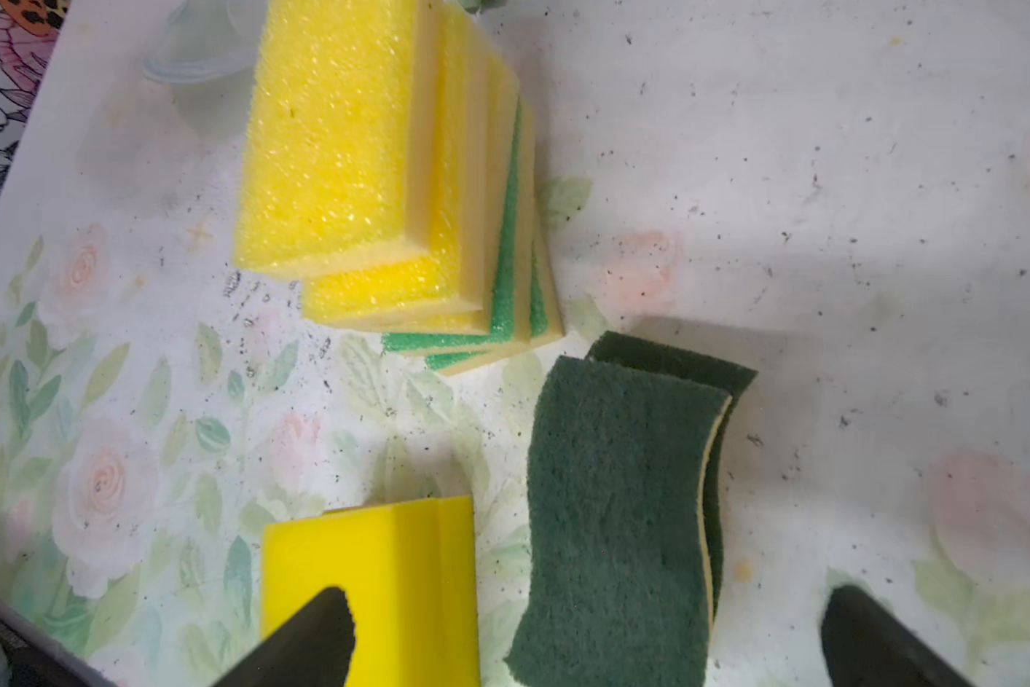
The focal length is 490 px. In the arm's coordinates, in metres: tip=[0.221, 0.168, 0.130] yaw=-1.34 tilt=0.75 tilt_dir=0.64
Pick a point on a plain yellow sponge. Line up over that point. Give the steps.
Plain yellow sponge: at (387, 554)
Where the gripper would land: (660, 543)
Error right in the image ~ -0.108 m
Error up in the image ~ -0.009 m
Image right, in the arm's axes = (cos(yaw), sin(yaw)) = (cos(-1.34), sin(-1.34)) = (0.229, -0.973)
Image up, in the arm's axes = (-sin(yaw), cos(yaw)) = (0.973, 0.229)
Move = error right * image right + error up * image up = -0.108 * (0.229, -0.973) + (-0.009) * (0.973, 0.229) = (-0.033, 0.103) m
Goal = tip + move = (0.221, 0.168) + (-0.033, 0.103) = (0.188, 0.271) m
Length of the move = sqrt((-0.033)**2 + 0.103**2) = 0.108 m
Lined up before the move (within 0.02 m)? 0.108 >= 0.02, so no
